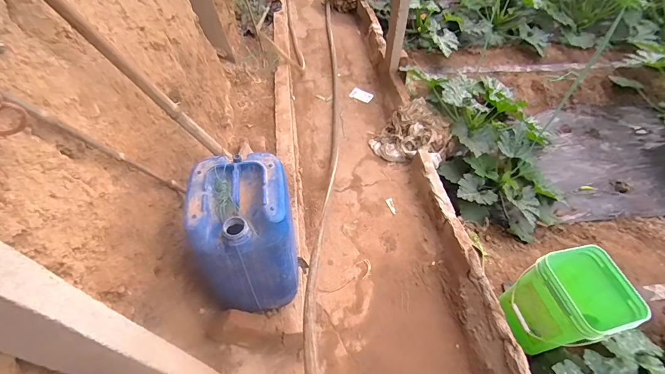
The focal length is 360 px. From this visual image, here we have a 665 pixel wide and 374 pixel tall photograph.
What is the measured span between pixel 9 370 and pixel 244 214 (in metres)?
0.483

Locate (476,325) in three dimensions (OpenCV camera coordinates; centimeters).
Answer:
(50.7, 48.9, 126.3)

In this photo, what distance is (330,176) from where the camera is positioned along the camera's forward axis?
5.688 feet

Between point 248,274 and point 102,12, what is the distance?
2.797ft

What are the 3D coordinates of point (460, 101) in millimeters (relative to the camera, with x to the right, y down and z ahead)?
(713, -475, 2003)

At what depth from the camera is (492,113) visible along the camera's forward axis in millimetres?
2202

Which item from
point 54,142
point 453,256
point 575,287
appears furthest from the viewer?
point 453,256

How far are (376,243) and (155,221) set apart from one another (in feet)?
2.932

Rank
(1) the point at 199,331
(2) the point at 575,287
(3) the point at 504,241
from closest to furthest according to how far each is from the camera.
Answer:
(1) the point at 199,331
(2) the point at 575,287
(3) the point at 504,241

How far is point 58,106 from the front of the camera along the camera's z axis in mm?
782

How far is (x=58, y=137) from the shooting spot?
0.752 m

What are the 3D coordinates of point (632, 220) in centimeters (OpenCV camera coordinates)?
(151.2, 16.9, 180.7)

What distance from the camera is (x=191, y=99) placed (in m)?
1.344

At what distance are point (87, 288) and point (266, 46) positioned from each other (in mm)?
1771

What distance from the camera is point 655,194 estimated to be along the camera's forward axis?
1.929m

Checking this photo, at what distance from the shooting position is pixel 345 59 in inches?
98.80

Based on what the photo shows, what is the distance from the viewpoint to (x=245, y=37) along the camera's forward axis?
91.31 inches

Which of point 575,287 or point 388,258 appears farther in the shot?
point 388,258

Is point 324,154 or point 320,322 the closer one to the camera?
point 320,322

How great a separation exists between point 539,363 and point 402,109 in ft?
4.063

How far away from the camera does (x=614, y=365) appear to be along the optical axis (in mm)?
1088

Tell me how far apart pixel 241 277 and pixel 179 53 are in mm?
920

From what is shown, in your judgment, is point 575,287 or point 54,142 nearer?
point 54,142
